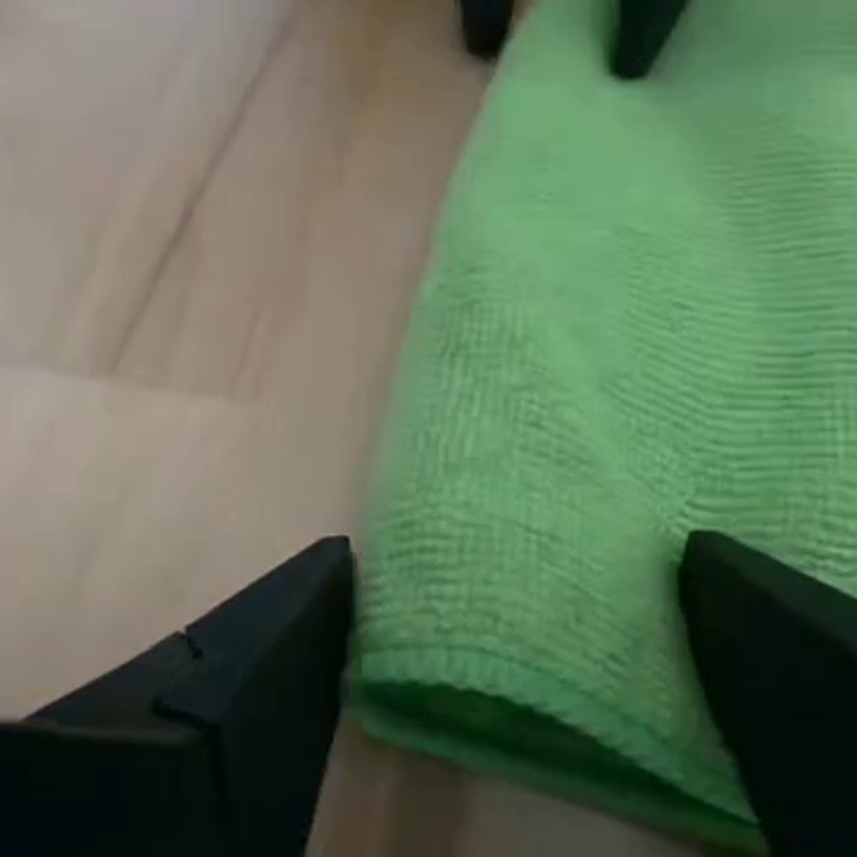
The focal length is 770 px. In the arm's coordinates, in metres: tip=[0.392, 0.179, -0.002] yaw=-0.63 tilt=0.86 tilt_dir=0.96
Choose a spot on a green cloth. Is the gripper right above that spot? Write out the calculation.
Green cloth: at (805, 322)
Going straight down, the gripper lands at: (514, 565)
Offset right in the picture: about 0.049 m
Offset up in the picture: about 0.041 m
Picture right, in the arm's axes = (cos(yaw), sin(yaw)) = (cos(-0.63), sin(-0.63)) = (0.808, -0.589)
Picture up, in the arm's axes = (-sin(yaw), cos(yaw)) = (0.589, 0.808)
Move = offset right * picture right + offset up * picture up = 0.049 * (0.808, -0.589) + 0.041 * (0.589, 0.808) = (0.064, 0.004) m
Goal = tip + move = (0.392, 0.179) + (0.064, 0.004) = (0.456, 0.183) m
Distance to move = sqrt(0.064^2 + 0.004^2) = 0.064 m
Lined up (within 0.02 m)? 0.064 >= 0.02, so no
